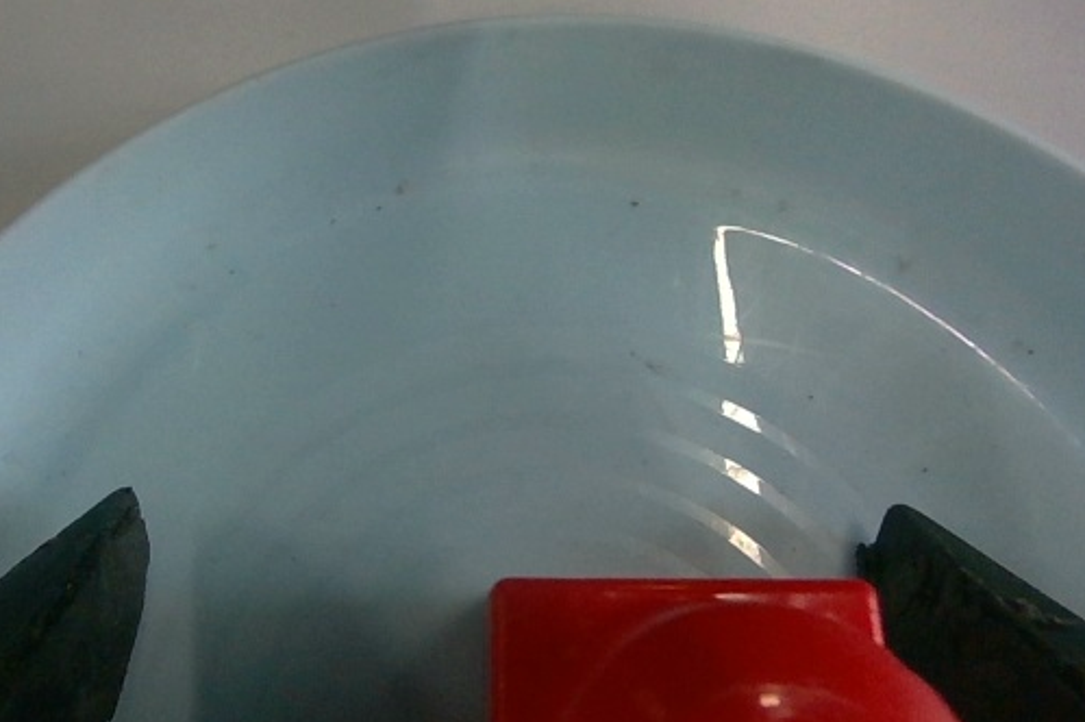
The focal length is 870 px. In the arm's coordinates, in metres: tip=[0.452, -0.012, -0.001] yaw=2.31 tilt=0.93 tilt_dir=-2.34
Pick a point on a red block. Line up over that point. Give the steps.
Red block: at (718, 716)
Going straight down, the gripper lands at: (507, 531)
Error right in the picture ~ 0.015 m
Error up in the picture ~ -0.019 m
Picture right, in the arm's axes = (cos(yaw), sin(yaw)) = (cos(2.31), sin(2.31)) = (-0.674, 0.739)
Picture up, in the arm's axes = (-sin(yaw), cos(yaw)) = (-0.739, -0.674)
Move = error right * picture right + error up * picture up = 0.015 * (-0.674, 0.739) + (-0.019) * (-0.739, -0.674) = (0.004, 0.024) m
Target = tip + move = (0.452, -0.012) + (0.004, 0.024) = (0.456, 0.012) m
Distance to move = sqrt(0.004**2 + 0.024**2) = 0.024 m
Lined up already (within 0.02 m)? 0.024 >= 0.02, so no
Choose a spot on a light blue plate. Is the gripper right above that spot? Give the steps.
Light blue plate: at (370, 333)
Going straight down, the gripper lands at: (507, 531)
Error right in the picture ~ -0.017 m
Error up in the picture ~ 0.025 m
Picture right, in the arm's axes = (cos(yaw), sin(yaw)) = (cos(2.31), sin(2.31)) = (-0.674, 0.739)
Picture up, in the arm's axes = (-sin(yaw), cos(yaw)) = (-0.739, -0.674)
Move = error right * picture right + error up * picture up = -0.017 * (-0.674, 0.739) + 0.025 * (-0.739, -0.674) = (-0.007, -0.029) m
Target = tip + move = (0.452, -0.012) + (-0.007, -0.029) = (0.445, -0.041) m
Distance to move = sqrt((-0.007)**2 + (-0.029)**2) = 0.030 m
Lined up (within 0.02 m)? 0.030 >= 0.02, so no
